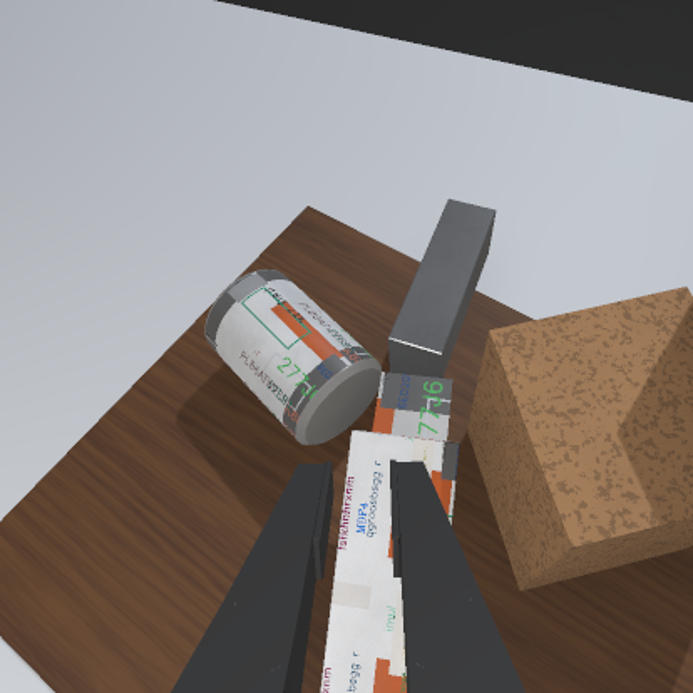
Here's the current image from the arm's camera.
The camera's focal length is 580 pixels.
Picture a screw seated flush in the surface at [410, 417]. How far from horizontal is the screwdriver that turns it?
About 90°.
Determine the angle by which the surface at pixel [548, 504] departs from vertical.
About 1°.
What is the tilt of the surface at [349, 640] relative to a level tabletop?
About 23°.
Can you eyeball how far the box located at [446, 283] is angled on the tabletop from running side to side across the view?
About 67°.
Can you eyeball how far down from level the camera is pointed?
About 59°.
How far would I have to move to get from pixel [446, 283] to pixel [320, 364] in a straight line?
About 11 cm.
